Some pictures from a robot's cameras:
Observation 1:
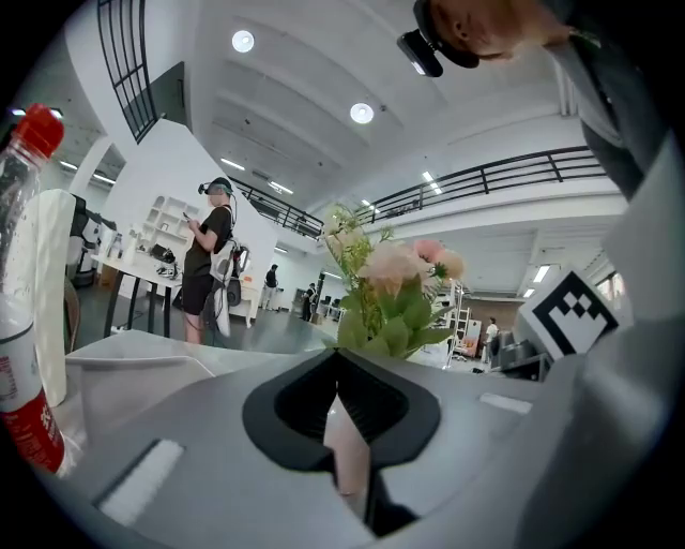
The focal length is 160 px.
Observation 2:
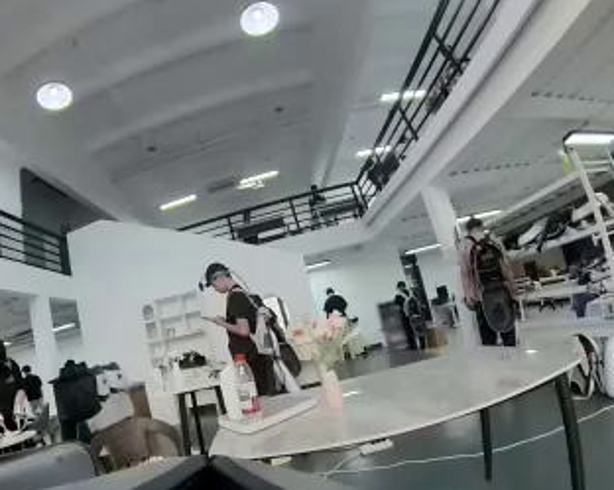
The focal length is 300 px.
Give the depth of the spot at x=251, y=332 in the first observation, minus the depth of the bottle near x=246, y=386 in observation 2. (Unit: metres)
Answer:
1.65 m.
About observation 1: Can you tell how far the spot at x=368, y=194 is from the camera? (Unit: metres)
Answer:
6.28 m.
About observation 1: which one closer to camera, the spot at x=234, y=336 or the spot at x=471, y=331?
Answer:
The spot at x=234, y=336.
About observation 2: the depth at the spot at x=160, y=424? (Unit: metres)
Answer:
1.38 m.
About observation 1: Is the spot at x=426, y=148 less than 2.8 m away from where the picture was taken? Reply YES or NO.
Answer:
NO.
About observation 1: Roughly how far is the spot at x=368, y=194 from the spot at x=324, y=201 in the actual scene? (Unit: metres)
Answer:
2.04 m.
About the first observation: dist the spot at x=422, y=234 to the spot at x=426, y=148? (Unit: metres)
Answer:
3.23 m.
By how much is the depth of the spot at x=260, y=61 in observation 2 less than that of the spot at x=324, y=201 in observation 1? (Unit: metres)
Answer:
1.25 m.
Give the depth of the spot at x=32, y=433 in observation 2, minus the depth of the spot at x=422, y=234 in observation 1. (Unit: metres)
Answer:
-1.32 m.
